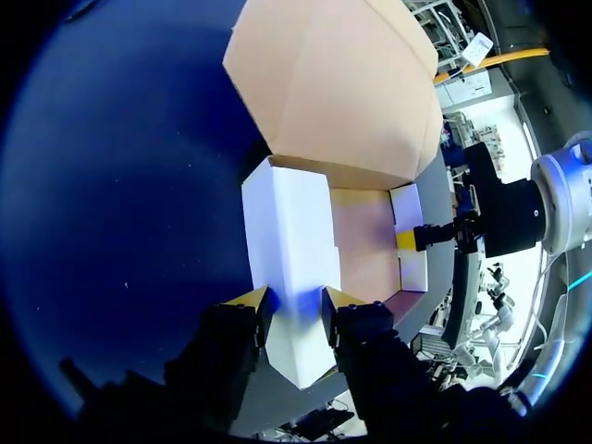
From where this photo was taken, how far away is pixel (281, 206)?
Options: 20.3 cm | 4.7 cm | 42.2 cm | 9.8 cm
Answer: 9.8 cm
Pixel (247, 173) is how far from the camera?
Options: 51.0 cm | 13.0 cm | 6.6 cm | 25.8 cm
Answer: 13.0 cm
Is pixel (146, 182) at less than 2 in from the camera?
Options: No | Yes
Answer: No
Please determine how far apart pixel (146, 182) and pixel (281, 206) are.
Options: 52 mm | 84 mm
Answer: 84 mm
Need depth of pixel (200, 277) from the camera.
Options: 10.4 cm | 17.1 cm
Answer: 10.4 cm
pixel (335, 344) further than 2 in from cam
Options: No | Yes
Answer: Yes
